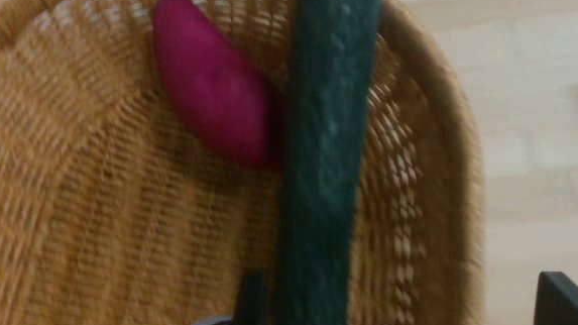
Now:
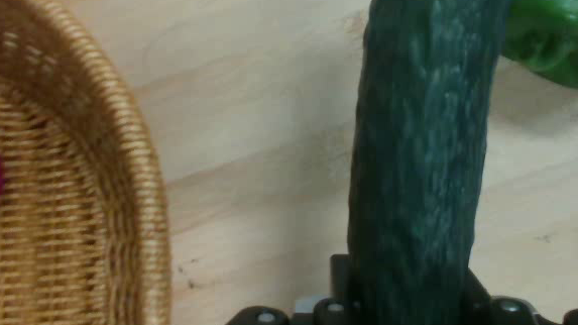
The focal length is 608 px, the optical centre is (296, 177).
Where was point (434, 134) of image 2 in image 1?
out of view
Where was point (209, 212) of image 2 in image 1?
hidden
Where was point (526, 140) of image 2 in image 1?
out of view
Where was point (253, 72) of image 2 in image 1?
[495, 113]
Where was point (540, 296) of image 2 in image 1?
out of view
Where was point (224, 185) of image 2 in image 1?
hidden
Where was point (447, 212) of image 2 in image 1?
out of view
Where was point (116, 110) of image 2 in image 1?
[452, 85]
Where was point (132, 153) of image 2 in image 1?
[463, 116]
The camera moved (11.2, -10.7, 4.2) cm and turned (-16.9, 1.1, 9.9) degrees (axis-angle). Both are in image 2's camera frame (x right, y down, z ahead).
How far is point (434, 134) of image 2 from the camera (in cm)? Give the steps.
Match in image 1: out of view, so can't triangulate
Estimated depth ~ 13.9 cm
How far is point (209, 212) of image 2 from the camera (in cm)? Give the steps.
Match in image 1: hidden, so can't triangulate
Estimated depth ~ 28.2 cm
